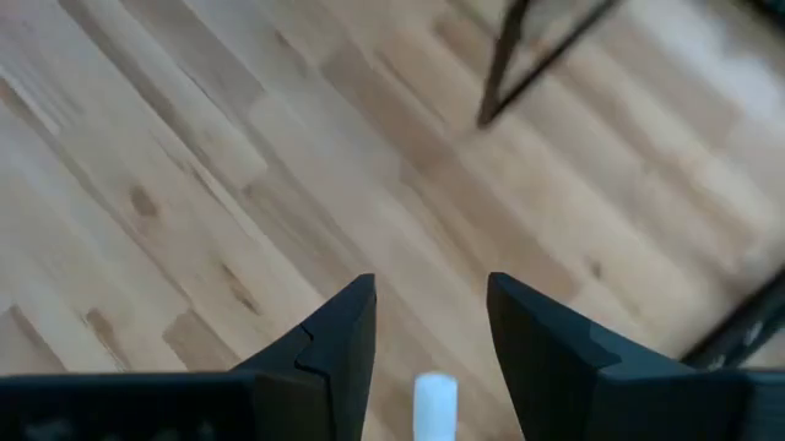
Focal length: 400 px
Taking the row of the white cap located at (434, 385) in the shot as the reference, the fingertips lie above it.
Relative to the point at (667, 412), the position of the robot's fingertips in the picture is higher.
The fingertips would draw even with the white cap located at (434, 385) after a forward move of 15.9cm.
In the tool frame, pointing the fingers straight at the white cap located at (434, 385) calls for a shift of 1.7cm to the right and 18.4cm down.
